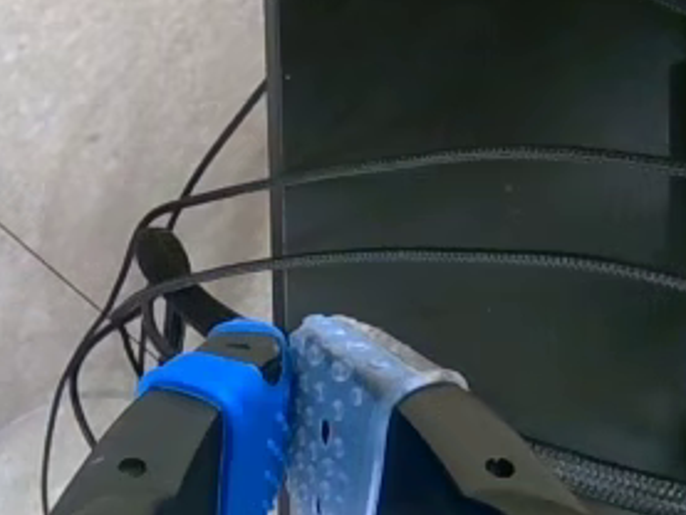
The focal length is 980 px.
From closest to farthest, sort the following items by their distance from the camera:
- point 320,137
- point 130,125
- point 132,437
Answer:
point 132,437, point 320,137, point 130,125

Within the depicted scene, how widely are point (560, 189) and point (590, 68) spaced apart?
0.154ft

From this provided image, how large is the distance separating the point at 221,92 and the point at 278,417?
0.76m

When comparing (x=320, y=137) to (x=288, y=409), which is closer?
(x=288, y=409)

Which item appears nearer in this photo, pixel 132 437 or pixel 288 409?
pixel 132 437

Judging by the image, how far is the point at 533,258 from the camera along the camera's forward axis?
29.8 centimetres

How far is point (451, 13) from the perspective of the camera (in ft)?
1.24

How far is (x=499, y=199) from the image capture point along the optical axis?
0.38 metres

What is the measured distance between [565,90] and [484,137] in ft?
0.12

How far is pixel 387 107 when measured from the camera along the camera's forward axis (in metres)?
0.37

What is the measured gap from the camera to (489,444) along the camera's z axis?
93 millimetres

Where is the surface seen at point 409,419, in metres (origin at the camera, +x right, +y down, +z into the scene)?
(0.006, 0.016, 0.096)

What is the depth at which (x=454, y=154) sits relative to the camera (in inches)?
12.60

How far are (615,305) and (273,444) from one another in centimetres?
29.2

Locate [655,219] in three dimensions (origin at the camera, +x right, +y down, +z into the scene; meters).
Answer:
(0.117, -0.014, 0.392)

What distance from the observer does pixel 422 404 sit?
99mm

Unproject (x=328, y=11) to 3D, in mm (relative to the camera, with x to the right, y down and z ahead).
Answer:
(-6, -90, 368)

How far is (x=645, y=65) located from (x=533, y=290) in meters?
0.10

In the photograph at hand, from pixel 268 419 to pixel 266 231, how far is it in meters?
0.76

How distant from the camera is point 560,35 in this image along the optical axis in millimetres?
385

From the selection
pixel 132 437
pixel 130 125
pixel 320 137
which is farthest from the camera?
pixel 130 125

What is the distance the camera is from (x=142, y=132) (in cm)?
83.8
